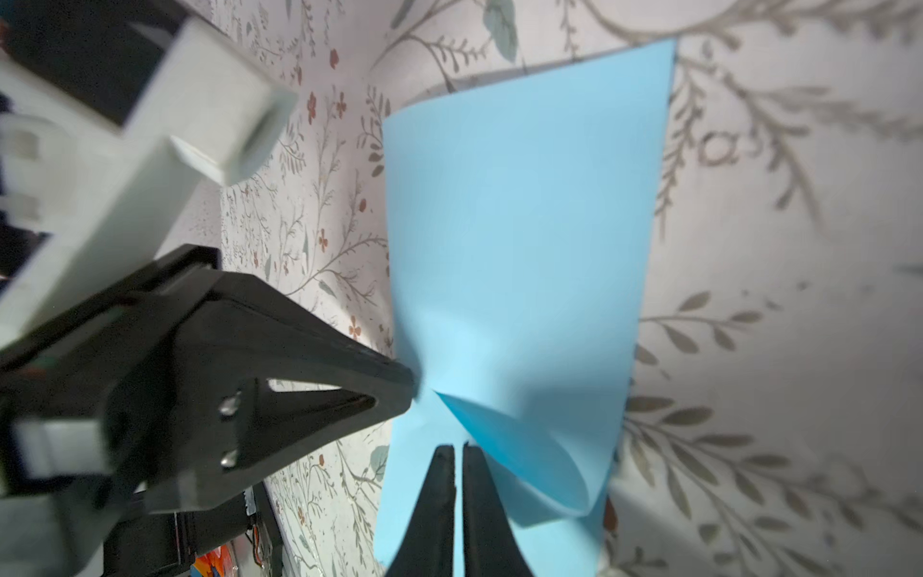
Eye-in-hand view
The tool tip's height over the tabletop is 1.9 centimeters.
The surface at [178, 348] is 7.6 centimeters above the tabletop.
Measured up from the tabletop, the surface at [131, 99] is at 8.1 centimeters.
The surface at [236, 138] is 6.2 centimeters above the tabletop.
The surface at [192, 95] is 7.0 centimeters above the tabletop.
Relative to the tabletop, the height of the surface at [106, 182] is 8.7 centimeters.
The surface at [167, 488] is 8.1 centimeters above the tabletop.
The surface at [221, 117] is 6.5 centimeters above the tabletop.
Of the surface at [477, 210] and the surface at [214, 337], the surface at [214, 337] is higher.
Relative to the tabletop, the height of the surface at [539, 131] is 0.0 centimeters.
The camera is 7.9 centimeters above the tabletop.
